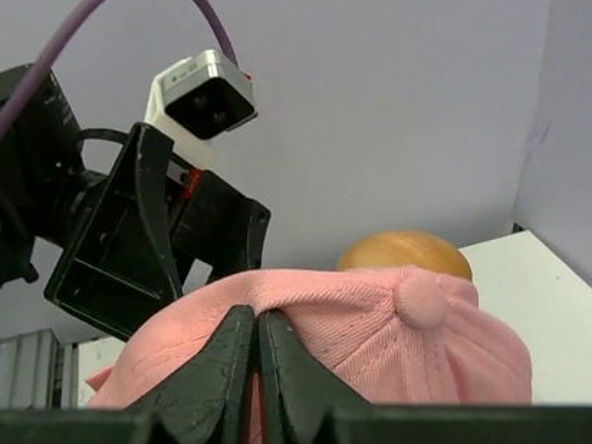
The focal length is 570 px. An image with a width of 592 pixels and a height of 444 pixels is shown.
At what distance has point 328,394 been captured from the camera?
86mm

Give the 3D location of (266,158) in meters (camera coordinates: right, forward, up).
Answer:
(-0.039, 0.747, 0.083)

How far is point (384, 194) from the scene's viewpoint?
0.838 m

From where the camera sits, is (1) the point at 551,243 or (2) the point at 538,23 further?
(1) the point at 551,243

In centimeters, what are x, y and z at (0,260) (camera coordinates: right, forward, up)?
(-18.5, 34.1, -2.4)

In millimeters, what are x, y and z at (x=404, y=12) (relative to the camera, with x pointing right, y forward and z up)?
(129, 692, 251)

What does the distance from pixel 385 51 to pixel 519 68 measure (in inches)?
7.94

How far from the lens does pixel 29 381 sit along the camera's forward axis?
723 millimetres

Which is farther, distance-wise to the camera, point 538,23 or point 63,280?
point 538,23

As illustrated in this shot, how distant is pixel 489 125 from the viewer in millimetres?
822

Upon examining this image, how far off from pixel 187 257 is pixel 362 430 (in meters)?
0.313

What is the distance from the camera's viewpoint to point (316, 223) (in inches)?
32.72

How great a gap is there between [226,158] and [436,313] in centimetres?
60.0

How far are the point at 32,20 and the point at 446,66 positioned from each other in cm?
49.9

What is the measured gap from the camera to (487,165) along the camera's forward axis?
863 millimetres

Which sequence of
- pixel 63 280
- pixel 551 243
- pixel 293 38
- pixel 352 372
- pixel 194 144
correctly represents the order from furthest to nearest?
pixel 551 243 > pixel 293 38 > pixel 194 144 > pixel 63 280 > pixel 352 372

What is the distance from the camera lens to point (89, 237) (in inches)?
10.64

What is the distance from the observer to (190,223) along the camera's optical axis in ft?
1.090

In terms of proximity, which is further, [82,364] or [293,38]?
[82,364]

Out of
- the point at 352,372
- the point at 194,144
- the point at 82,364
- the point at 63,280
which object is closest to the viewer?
the point at 352,372

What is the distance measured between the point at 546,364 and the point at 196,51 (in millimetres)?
555

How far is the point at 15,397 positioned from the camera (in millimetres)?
704

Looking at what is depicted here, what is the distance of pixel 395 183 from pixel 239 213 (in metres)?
0.510
